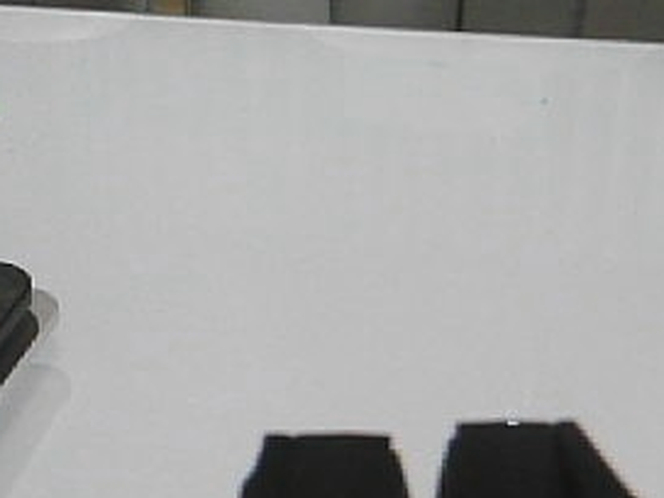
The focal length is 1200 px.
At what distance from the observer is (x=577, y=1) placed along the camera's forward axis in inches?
42.79

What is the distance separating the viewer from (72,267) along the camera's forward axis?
0.548 m

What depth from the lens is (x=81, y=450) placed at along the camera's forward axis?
1.403 feet

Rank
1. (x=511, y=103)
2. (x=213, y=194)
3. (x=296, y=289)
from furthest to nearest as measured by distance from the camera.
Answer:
1. (x=511, y=103)
2. (x=213, y=194)
3. (x=296, y=289)

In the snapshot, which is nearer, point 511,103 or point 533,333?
point 533,333

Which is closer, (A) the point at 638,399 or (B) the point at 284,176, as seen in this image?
(A) the point at 638,399

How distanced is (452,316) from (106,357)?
14.4 cm

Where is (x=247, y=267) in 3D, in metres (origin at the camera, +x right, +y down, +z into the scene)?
(-0.038, 0.008, 0.549)

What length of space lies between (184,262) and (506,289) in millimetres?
146

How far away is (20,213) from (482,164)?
24.2cm

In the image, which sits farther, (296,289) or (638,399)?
(296,289)

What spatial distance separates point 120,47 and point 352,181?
26.6 centimetres

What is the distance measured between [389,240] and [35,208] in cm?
17.6

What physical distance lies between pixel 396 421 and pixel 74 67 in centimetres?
43.2

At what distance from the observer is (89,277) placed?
0.539 metres

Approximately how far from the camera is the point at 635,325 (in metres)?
0.506

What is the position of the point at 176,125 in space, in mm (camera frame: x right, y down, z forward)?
(-90, -72, 698)

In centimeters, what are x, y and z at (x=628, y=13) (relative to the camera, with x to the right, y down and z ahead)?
(26.1, -20.7, 103.7)

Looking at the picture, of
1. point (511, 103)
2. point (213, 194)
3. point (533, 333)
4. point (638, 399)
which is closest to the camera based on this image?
point (638, 399)

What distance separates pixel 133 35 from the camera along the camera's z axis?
85.0cm

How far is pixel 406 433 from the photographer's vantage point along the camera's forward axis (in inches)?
17.23

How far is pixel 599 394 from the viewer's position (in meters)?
0.460

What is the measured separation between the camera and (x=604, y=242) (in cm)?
57.1
